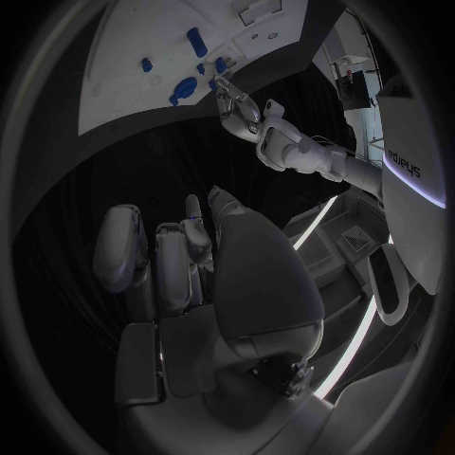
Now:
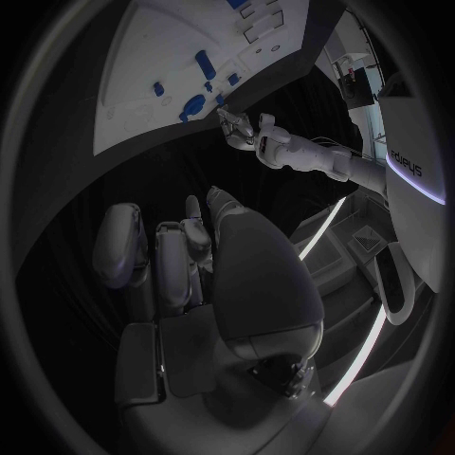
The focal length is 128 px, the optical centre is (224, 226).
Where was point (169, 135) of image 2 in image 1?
[158, 119]
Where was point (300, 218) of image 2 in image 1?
[291, 214]
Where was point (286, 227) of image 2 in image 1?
[277, 223]
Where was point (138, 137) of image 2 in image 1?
[126, 119]
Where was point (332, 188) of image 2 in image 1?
[324, 187]
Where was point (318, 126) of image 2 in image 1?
[312, 124]
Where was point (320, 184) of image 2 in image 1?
[312, 181]
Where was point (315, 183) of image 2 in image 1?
[307, 181]
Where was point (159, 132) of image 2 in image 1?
[148, 115]
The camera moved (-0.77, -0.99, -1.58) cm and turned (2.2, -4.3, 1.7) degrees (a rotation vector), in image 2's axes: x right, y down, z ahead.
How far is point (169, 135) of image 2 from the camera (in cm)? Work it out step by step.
Match in image 1: (158, 119)
Lens distortion: too large to triangulate
Depth by eye ≈ 36.1 cm
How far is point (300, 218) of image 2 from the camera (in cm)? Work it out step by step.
Match in image 1: (291, 214)
Lens distortion: too large to triangulate
Depth by eye ≈ 127.7 cm
